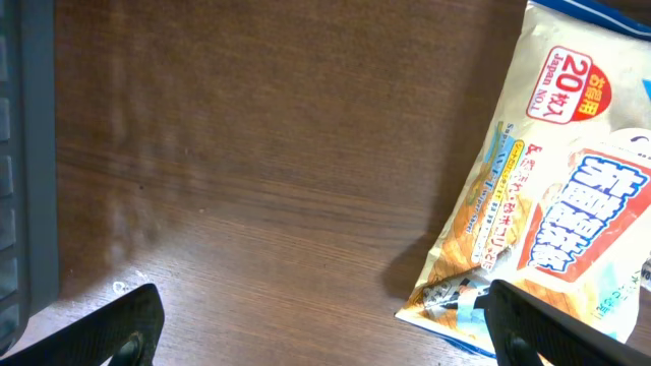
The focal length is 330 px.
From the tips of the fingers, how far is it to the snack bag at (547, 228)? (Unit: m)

0.163

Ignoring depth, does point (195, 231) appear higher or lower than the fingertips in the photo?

higher

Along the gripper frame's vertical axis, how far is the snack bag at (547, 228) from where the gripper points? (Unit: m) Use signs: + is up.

-0.036

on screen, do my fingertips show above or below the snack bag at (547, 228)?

below

